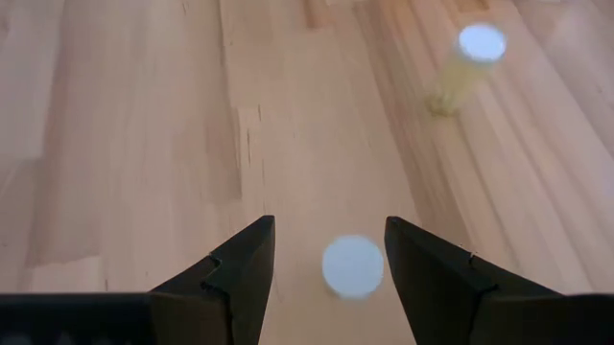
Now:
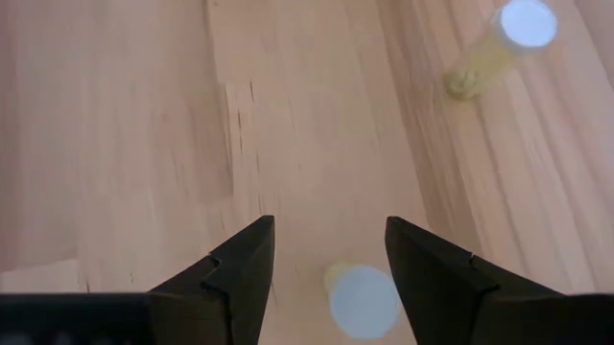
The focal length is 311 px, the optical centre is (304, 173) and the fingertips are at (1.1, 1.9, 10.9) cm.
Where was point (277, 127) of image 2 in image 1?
[281, 142]
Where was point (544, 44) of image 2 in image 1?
[498, 56]
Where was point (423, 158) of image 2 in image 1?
[412, 166]
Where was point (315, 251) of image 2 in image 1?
[314, 249]
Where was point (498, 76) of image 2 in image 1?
[468, 88]
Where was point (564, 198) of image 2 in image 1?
[548, 201]
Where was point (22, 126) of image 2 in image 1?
[65, 144]
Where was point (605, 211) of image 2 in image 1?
[590, 213]
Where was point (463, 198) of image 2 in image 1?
[452, 201]
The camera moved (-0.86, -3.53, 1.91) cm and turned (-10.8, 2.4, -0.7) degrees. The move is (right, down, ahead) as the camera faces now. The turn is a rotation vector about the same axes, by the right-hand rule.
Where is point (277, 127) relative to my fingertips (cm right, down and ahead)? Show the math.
Same point in image 1: (281, 142)
Lens distortion: small
With the camera's turn undone = (281, 142) rotated by (10.8, -2.4, 0.7) degrees = (267, 80)
Disparity in y = 80 - 127 = -47 px
Pixels from centre = 80 - 173 = -93 px
Depth = (focal length · move down - pixels from centre · move ahead) / disparity = (311 · (-3.53) - (-93) · 1.91) / (-47) = (-1097.83 - (-177.63)) / (-47) = -920.2 / (-47) = 19.6 cm
Right of the camera = (x - centre x) · depth / focal length = (277 - 304) · 19.6 / 311 = -1.7 cm
Down from the camera = (y - centre y) · depth / focal length = (127 - 173) · 19.6 / 311 = -2.9 cm
Offset = (right, down, depth) - fingertips = (-1.7, -2.9, 19.6) - (1.1, 1.9, 10.9) = (-2.8, -4.8, 8.7) cm
Between the fingers? no
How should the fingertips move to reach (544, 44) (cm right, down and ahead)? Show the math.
Same point in image 1: (498, 56)
Lens distortion: small
With the camera's turn undone = (498, 56) rotated by (10.8, -2.4, 0.7) degrees = (499, -10)
Disparity in y = -10 - 44 = -54 px
Pixels from centre = -10 - 173 = -183 px
Depth = (focal length · move down - pixels from centre · move ahead) / disparity = (311 · (-3.53) - (-183) · 1.91) / (-54) = (-1097.83 - (-349.53)) / (-54) = -748.3 / (-54) = 13.9 cm
Right of the camera ≈ 10.9 cm
Down from the camera ≈ -5.9 cm
Offset = (right, down, depth) - fingertips = (10.9, -5.9, 13.9) - (1.1, 1.9, 10.9) = (9.8, -7.8, 3.0) cm
Between the fingers? no
